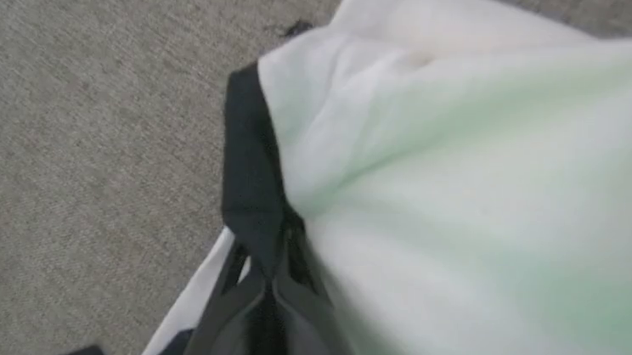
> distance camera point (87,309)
approximately 12 cm
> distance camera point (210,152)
approximately 11 cm
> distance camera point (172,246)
approximately 11 cm
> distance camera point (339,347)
approximately 7 cm
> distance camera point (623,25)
approximately 10 cm
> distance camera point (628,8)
approximately 10 cm
